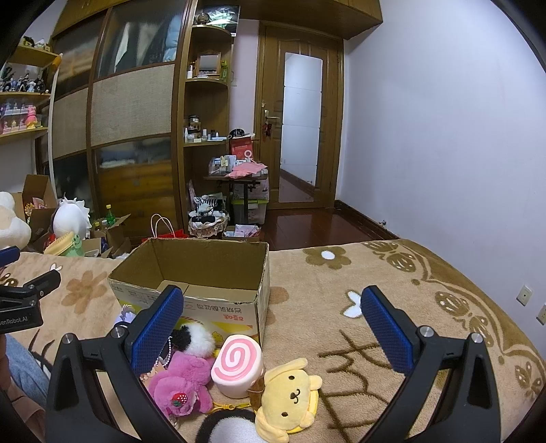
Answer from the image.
- Quick one: depth of the spot at pixel (x=348, y=271) (mm)? No need to be exact. Number only.
= 451
- Calculate the distance from the spot at pixel (x=235, y=348) to the spot at pixel (x=348, y=271). I need it in mm. No need to be exact. Number only.
= 316
- camera to the spot at pixel (x=130, y=245) distance pls
I need it in mm. No need to be exact. Number only.
= 1148
- So is the spot at pixel (x=235, y=348) further from the camera than 160 millimetres, would you say?
= Yes.
- How far from the camera would you say the spot at pixel (x=363, y=102) is (mm)? No need to be exact. Number only.
= 1621
- How far is the spot at pixel (x=345, y=213) from me, looking through this camera (mm)? No need to be exact. Number only.
= 2159
- Estimate depth: the spot at pixel (x=191, y=110). I need it in mm. No need to be exact. Number only.
= 1287
- Is the spot at pixel (x=194, y=268) out past 500 millimetres from the camera?
= No.
